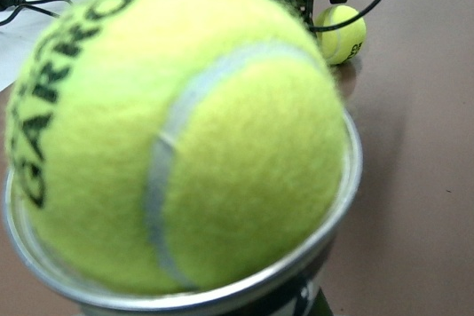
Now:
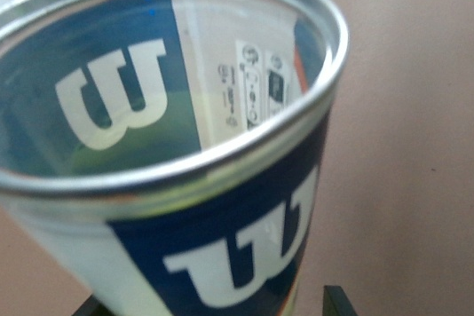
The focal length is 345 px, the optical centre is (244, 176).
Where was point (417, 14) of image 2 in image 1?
[433, 27]
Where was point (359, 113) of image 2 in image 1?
[377, 130]
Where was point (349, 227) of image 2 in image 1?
[370, 247]
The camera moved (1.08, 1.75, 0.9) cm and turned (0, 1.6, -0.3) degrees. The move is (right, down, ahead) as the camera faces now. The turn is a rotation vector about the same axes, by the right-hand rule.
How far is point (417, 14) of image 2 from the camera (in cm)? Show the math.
Same point in image 1: (433, 27)
Lens distortion: small
Corrected for the turn = (433, 27) rotated by (0, -1.6, 0.3) degrees = (421, 30)
Disparity in y = 30 - 14 = 16 px
Pixels from centre = 30 - 176 = -146 px
Depth = (focal length × move down - pixels from centre × move ahead) / disparity = (345 × 1.75 - (-146) × 0.9) / 16 = (603.75 - (-131.4)) / 16 = 735.15 / 16 = 45.9 cm
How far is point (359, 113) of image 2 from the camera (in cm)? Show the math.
Same point in image 1: (377, 130)
Lens distortion: small
Corrected for the turn = (377, 130) rotated by (0, -1.6, 0.3) degrees = (366, 131)
Disparity in y = 131 - 113 = 18 px
Pixels from centre = 131 - 176 = -45 px
Depth = (focal length × move down - pixels from centre × move ahead) / disparity = (345 × 1.75 - (-45) × 0.9) / 18 = (603.75 - (-40.5)) / 18 = 644.25 / 18 = 35.8 cm
